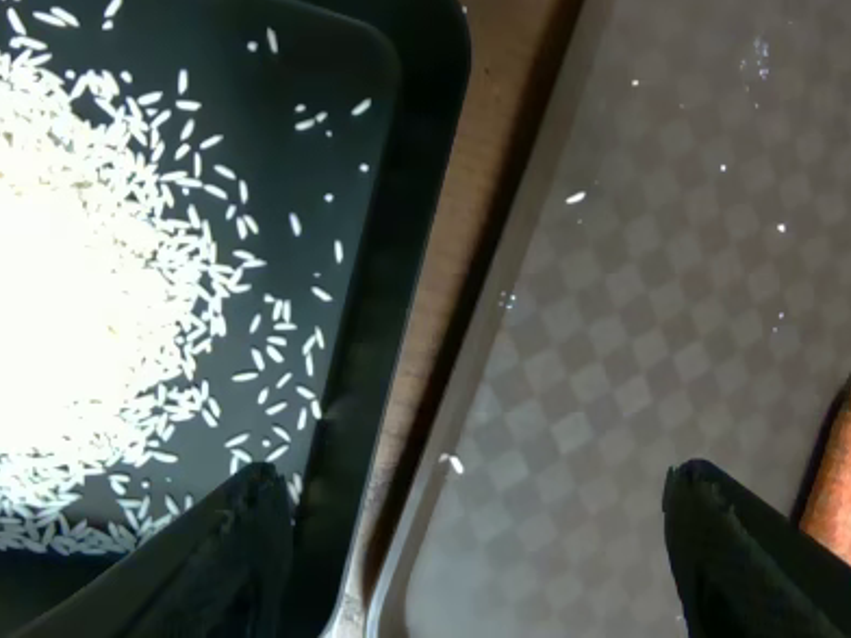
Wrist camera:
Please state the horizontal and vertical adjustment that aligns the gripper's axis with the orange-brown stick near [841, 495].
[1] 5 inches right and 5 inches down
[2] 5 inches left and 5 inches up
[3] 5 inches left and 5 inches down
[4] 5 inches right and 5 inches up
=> 1
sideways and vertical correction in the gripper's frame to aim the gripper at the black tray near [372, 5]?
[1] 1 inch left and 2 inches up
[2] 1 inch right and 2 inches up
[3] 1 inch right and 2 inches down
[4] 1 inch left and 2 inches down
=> 1
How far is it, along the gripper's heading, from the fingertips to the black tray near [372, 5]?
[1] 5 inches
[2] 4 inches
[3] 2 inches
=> 1
